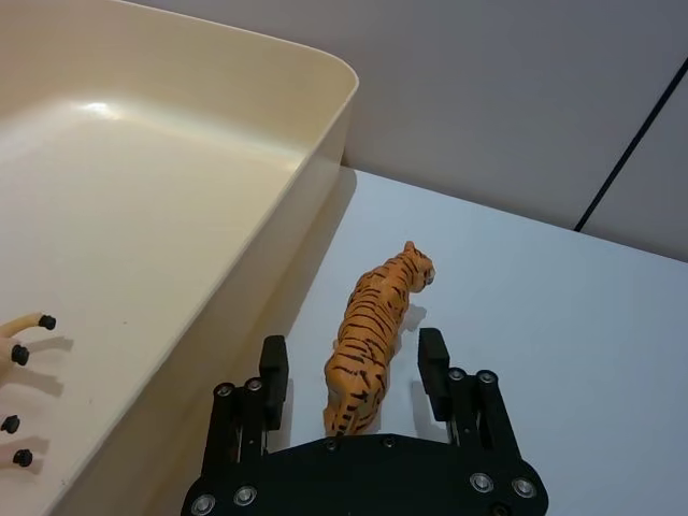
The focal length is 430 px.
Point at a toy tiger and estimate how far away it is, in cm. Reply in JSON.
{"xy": [357, 368], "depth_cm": 14.7}
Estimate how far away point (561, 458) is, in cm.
19.1
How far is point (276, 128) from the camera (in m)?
0.317
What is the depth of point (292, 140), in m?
0.316
